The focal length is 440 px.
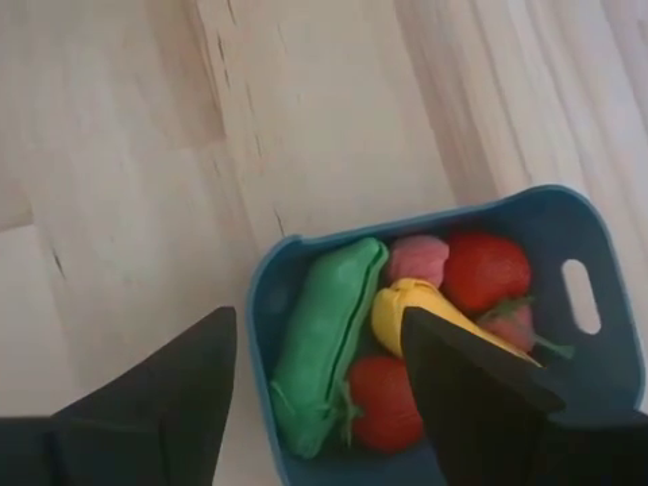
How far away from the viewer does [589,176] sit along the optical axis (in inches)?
10.74

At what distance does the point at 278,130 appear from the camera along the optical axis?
0.713 feet

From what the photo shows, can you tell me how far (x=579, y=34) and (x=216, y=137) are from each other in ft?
0.775

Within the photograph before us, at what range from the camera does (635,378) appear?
17.6 centimetres

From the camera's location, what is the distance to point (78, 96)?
0.624 feet

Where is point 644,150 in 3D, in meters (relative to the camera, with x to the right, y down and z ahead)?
(0.197, -0.057, 0.288)

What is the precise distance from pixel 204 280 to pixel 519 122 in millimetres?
199

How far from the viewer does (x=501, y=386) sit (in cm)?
6.9

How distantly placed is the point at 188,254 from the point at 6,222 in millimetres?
78

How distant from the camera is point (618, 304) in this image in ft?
0.595

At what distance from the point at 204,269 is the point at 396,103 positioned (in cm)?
13.4

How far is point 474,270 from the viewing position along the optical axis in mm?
204

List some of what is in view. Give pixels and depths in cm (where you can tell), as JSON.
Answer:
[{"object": "green pod", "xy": [320, 343], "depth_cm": 17.4}, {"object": "blue tub", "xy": [552, 277], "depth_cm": 20.7}, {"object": "yellow banana", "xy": [392, 319]}]

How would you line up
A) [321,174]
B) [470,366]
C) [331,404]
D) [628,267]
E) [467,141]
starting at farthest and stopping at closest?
[628,267], [467,141], [321,174], [331,404], [470,366]

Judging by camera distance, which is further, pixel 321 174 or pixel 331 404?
pixel 321 174

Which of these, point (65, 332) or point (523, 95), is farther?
point (523, 95)

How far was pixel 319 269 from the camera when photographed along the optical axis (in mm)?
182

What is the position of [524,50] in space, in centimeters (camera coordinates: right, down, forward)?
(11.8, -11.4, 27.0)
